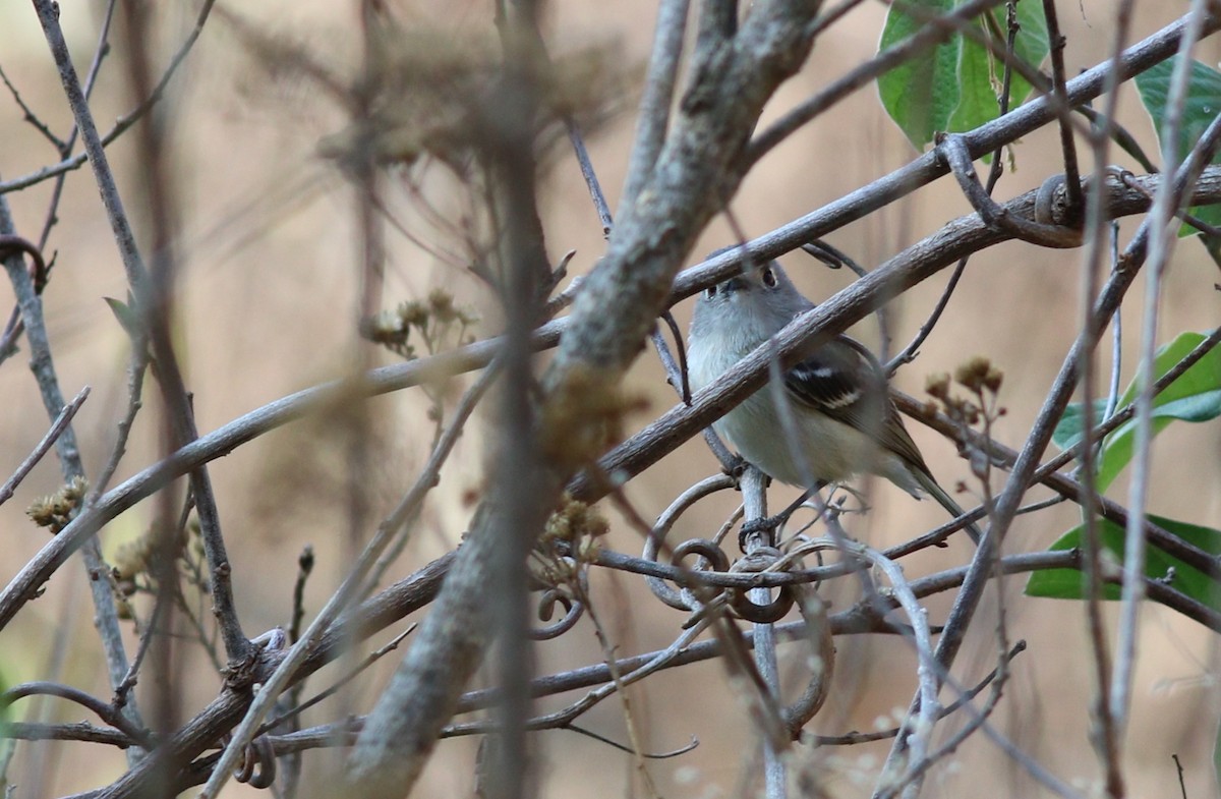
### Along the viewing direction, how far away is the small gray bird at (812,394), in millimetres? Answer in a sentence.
From the lens, the small gray bird at (812,394) is about 502 mm away.

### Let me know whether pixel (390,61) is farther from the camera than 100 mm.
yes

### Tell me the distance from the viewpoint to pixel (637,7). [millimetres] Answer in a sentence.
The depth of pixel (637,7) is 661 mm.

